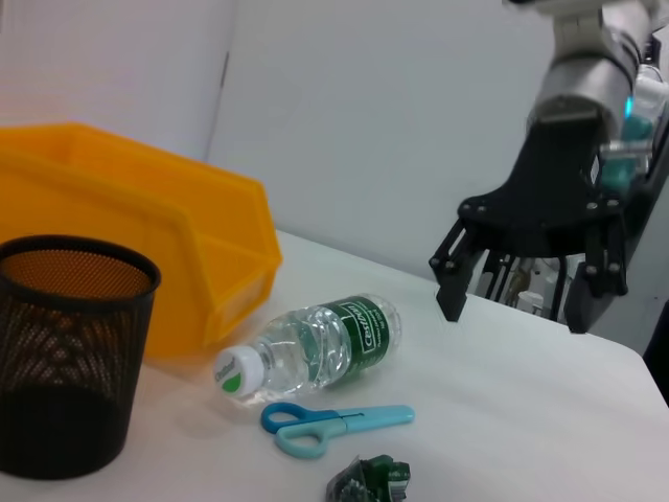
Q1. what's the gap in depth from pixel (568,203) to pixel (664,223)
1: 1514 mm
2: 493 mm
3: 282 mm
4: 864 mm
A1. 1

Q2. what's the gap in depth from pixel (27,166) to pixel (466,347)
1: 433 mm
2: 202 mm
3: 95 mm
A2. 2

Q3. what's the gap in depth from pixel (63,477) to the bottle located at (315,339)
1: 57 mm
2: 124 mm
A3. 2

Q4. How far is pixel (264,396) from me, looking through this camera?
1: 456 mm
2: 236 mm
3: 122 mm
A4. 1

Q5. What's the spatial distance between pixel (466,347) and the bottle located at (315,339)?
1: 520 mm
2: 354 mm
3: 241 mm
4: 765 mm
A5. 3

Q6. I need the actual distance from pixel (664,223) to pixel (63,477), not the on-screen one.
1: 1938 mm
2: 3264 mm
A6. 1

